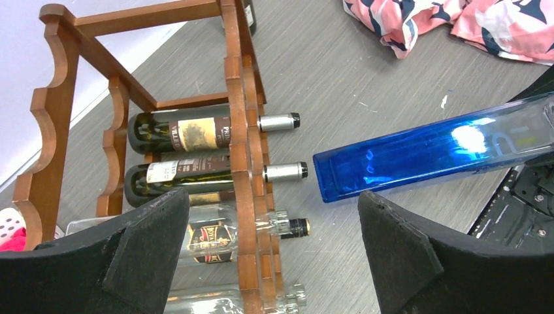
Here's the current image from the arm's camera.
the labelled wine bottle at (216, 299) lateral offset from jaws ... 62 millimetres to the left
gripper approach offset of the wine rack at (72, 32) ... 253 millimetres
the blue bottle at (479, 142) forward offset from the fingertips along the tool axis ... 117 millimetres
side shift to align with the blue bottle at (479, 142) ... 213 millimetres to the right
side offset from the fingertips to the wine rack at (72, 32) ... 246 millimetres to the left
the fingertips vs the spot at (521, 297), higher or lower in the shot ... higher
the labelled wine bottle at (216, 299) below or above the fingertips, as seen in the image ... below
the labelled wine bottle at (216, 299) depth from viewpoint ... 300 millimetres
